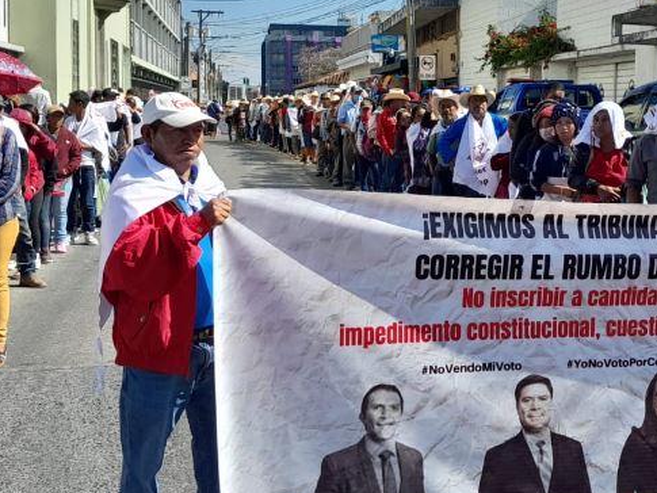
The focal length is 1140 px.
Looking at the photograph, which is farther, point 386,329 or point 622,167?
point 622,167

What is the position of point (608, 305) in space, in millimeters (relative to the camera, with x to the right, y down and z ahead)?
(1066, 225, 4290)

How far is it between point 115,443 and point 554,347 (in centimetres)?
280

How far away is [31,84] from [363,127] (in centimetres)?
875

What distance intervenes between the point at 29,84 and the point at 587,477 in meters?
9.76

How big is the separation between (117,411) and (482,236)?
3296mm

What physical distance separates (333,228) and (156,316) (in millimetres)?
737

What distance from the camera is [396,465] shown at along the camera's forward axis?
163 inches

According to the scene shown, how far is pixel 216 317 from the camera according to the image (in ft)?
13.4

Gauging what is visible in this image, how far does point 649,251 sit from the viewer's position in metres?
4.34

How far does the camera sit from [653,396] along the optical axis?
429 cm

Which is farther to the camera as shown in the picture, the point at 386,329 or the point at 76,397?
the point at 76,397

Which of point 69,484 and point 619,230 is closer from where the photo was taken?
point 619,230

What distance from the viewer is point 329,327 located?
416cm

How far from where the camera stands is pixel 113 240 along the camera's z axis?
385cm

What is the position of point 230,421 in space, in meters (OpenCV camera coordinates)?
(-0.34, 0.62, 4.07)

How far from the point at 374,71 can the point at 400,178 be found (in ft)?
151

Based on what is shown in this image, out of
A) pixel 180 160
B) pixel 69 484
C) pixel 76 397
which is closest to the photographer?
pixel 180 160

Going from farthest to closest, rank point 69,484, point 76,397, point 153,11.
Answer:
point 153,11, point 76,397, point 69,484

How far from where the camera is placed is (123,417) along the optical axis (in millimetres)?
4107

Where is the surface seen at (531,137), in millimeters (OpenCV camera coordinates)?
(1607, -863, 8938)

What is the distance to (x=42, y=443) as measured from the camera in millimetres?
6143

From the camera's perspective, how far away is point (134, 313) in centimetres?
390
